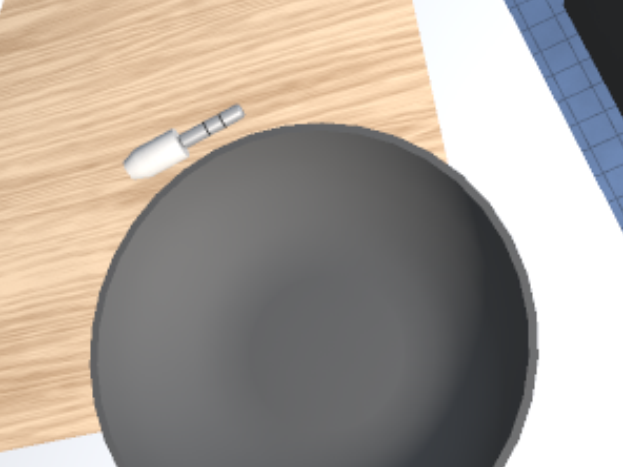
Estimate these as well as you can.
Given 48 cm, is the bowl at x=314, y=337 nearer the camera than that?
yes
How far does the camera sit from the point at x=356, y=62? I need it in centimetres. Number only.
29.4
what is distance of the plug at x=175, y=144 to the camera
I need it in centimetres. Number only.
29.0
The point at x=182, y=188 — depth? I need it in centimetres. Number only.
25.5
Depth of the point at x=76, y=320 from the viewer? I need it in centimetres. Number only.
29.3
